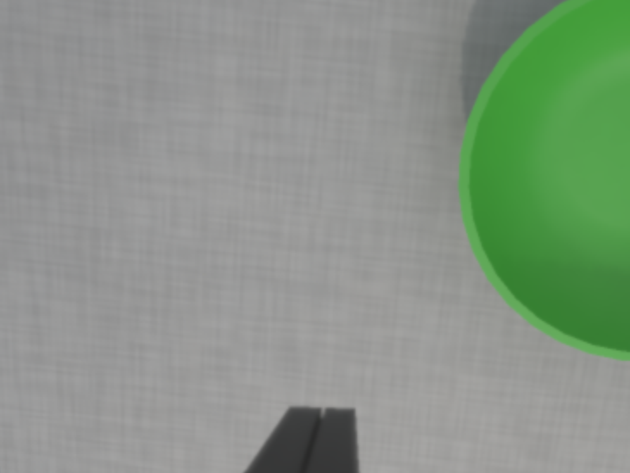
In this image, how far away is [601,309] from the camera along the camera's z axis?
24.7 centimetres

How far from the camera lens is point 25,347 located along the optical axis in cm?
30.4

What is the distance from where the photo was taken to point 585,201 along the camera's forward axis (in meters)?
0.252

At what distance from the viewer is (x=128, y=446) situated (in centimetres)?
31.1

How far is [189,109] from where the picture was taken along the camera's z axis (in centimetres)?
26.7

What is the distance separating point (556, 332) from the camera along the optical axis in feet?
0.782

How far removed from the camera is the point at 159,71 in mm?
264

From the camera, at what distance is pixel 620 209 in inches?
9.87
